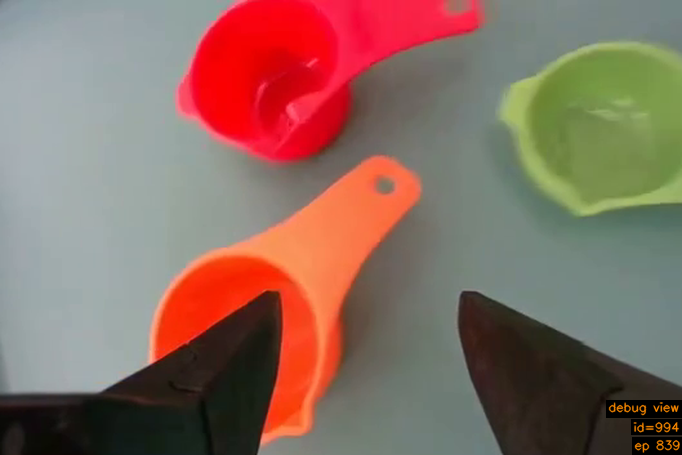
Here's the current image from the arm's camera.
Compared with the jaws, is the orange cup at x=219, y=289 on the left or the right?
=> left
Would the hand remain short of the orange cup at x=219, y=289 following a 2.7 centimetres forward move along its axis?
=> yep
